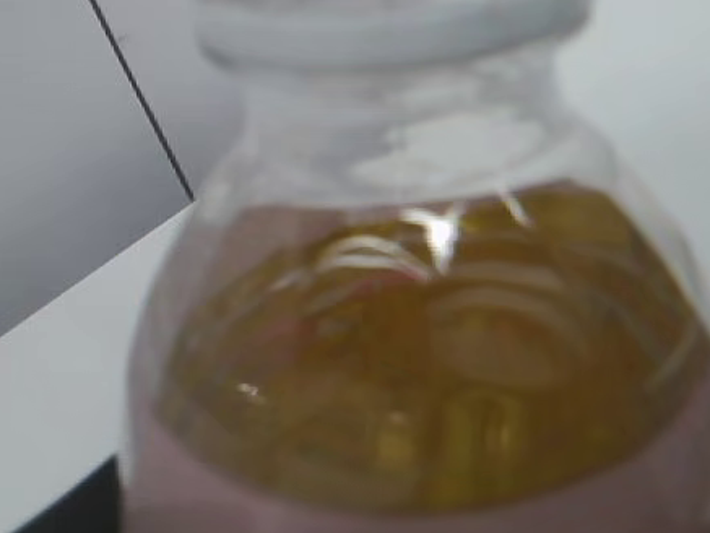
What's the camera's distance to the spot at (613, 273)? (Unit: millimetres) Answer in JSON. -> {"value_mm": 316}
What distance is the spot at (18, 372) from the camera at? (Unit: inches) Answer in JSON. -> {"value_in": 16.1}
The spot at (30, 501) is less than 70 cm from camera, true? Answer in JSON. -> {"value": true}
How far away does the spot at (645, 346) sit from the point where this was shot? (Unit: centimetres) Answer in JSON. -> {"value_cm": 28.1}
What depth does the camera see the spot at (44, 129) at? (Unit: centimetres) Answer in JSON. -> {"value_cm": 52.6}
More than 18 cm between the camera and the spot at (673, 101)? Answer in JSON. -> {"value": true}
